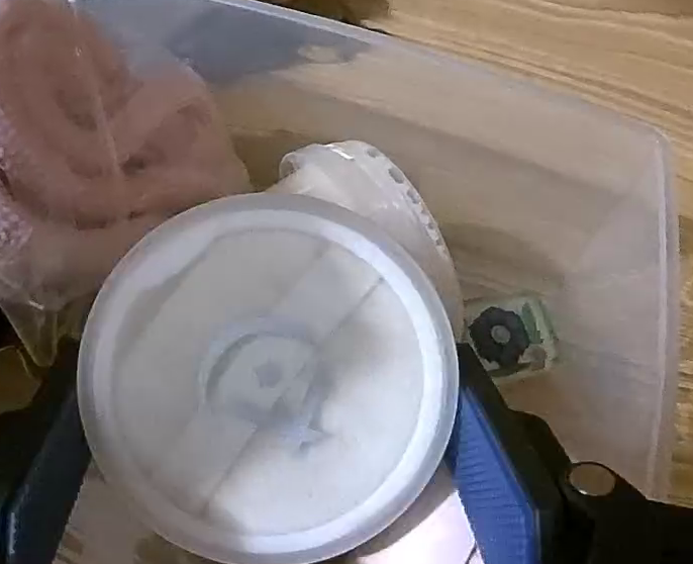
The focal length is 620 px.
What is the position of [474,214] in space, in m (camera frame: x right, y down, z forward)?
(0.043, -0.022, 0.205)

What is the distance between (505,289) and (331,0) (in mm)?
172

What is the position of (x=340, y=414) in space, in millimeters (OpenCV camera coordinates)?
(-1, 22, 102)

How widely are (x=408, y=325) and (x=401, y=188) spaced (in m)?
0.04

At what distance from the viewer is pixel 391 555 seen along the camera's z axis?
10.3cm

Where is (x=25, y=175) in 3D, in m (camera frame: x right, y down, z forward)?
(-0.061, -0.019, 0.106)

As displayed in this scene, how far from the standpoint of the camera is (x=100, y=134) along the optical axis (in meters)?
0.12

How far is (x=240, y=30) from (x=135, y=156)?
6.5cm

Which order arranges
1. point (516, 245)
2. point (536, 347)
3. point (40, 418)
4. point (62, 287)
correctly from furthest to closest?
point (516, 245), point (536, 347), point (62, 287), point (40, 418)

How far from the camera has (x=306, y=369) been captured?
0.10m

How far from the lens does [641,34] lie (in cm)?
26.0

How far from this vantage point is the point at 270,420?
101 mm

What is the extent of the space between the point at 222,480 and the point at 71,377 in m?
0.03

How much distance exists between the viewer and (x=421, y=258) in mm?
130

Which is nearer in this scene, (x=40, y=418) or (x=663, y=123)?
(x=40, y=418)

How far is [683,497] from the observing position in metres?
0.17

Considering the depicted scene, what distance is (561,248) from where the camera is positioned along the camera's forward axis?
200 mm

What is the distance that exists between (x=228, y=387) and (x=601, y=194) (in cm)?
13.2

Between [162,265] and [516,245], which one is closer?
[162,265]

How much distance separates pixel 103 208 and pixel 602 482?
104 mm

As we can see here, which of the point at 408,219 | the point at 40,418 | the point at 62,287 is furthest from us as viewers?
the point at 408,219

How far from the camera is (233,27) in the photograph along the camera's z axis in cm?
17.3

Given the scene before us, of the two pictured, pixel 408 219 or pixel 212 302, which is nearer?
pixel 212 302
